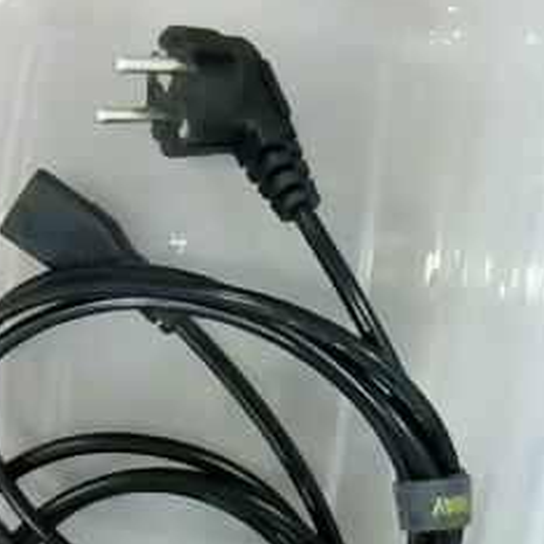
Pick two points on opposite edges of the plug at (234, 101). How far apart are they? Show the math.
Actual size ≈ 3.0 cm
Edges: (206, 155), (260, 54)
Size in pixels = √((260 − 206)² + (155 − 54)²) = 115 px
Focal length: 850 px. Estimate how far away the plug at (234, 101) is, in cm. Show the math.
Distance = focal length × actual size / size in pixels = 850 × 3.0 / 115 = 22.2 cm
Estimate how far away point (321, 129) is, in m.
0.252
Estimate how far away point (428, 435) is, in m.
0.220
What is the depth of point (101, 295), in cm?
22.2
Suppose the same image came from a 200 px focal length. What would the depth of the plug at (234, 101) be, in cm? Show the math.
Distance = focal length × actual size / size in pixels = 200 × 3.0 / 115 = 5.2 cm
